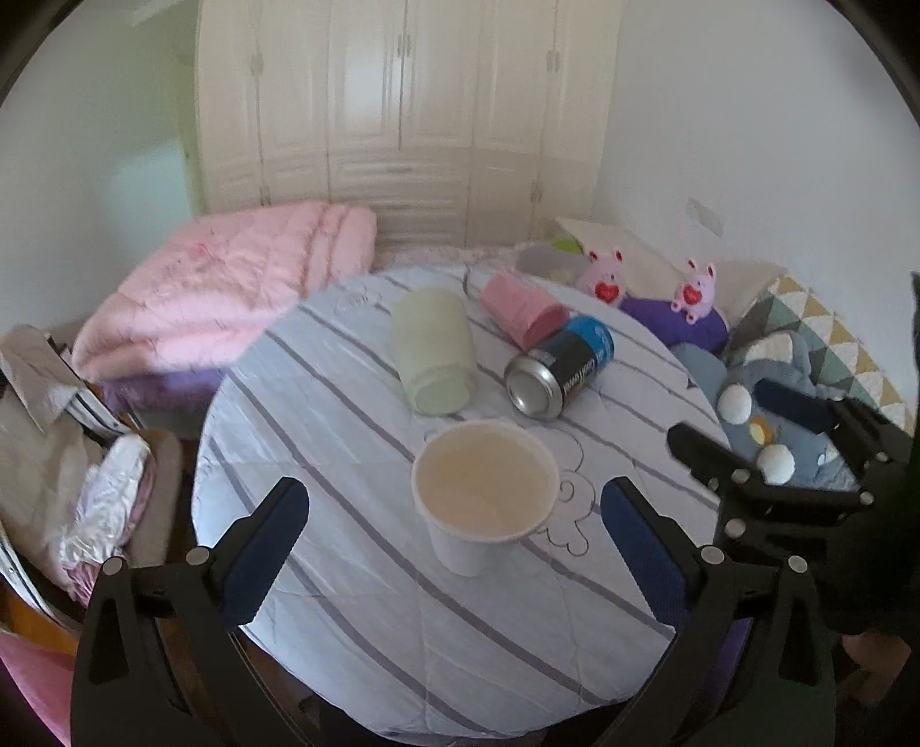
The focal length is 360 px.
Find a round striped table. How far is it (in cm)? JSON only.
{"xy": [322, 414], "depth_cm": 30.1}
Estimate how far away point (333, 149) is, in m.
1.516
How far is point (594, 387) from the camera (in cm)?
35.1
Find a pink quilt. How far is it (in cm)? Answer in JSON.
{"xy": [225, 288], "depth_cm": 75.9}
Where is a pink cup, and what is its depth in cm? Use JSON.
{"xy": [521, 311], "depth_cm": 36.0}
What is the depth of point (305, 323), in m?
0.399
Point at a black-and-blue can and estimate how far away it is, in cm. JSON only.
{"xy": [558, 368], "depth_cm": 28.4}
